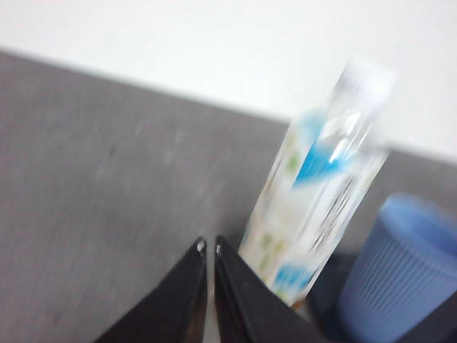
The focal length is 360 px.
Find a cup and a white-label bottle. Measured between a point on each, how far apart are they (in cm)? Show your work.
Cup: at (399, 282), depth ≈ 28.6 cm
White-label bottle: at (317, 189), depth ≈ 22.1 cm
Offset in the image plane ≈ 11.6 cm
Depth offset = 28.6 − 22.1 = 6.5 cm
Straight-line distance = √(offset in the image plane² + depth offset²) = √(11.6² + 6.5²) = 13.3 cm
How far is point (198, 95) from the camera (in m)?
0.739
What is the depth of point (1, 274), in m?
0.275
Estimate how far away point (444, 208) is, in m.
0.626
